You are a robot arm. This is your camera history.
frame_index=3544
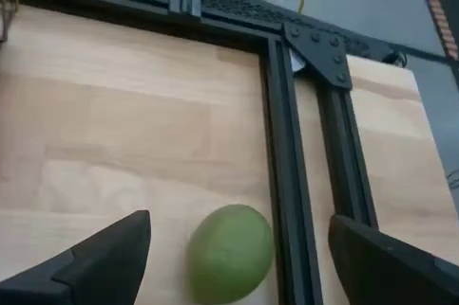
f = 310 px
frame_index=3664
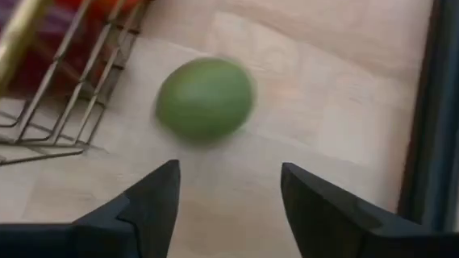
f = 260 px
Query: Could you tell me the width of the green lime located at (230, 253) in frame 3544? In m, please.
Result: 0.052 meters
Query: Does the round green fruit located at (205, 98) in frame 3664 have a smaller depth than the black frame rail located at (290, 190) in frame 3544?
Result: yes
